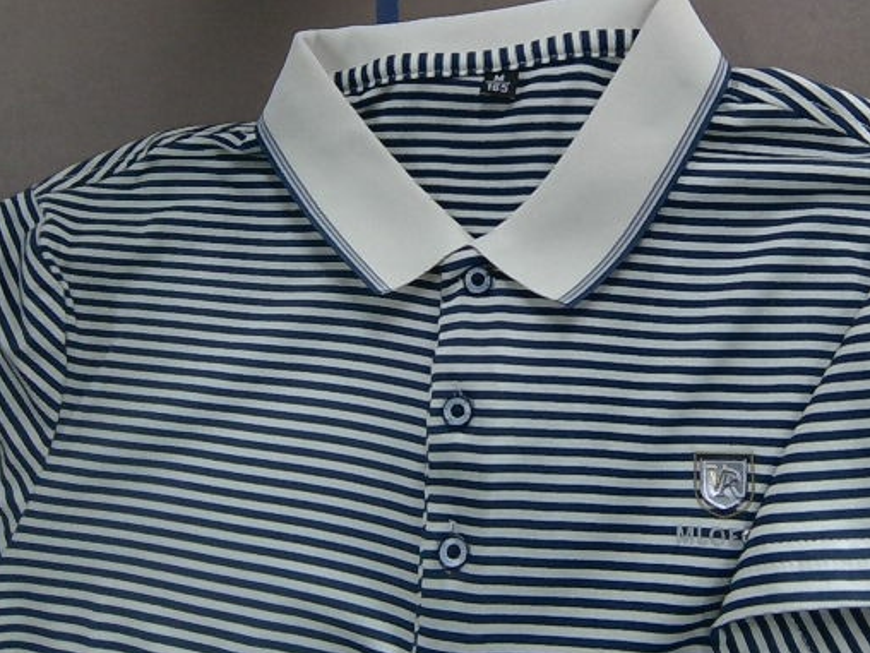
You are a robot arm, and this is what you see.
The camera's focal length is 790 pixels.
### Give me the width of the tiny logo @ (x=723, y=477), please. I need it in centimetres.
1.8

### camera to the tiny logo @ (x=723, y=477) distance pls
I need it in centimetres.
27.2

